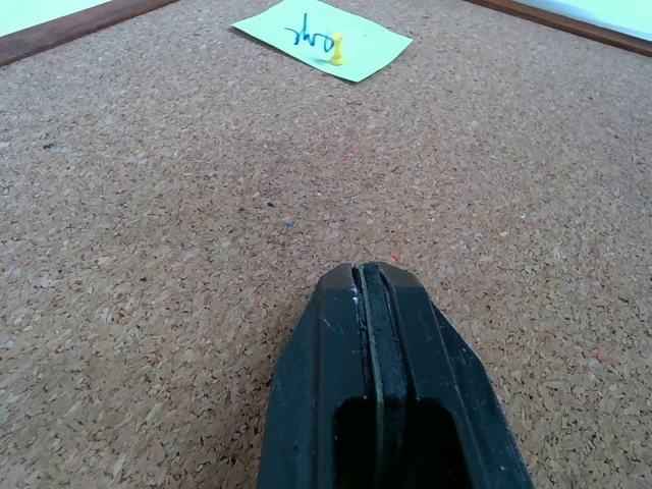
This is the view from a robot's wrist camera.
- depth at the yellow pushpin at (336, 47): 19.3 centimeters
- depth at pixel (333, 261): 11.2 centimeters
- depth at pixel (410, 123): 15.9 centimeters
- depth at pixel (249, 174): 13.1 centimeters
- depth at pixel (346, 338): 6.9 centimeters
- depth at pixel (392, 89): 17.6 centimeters
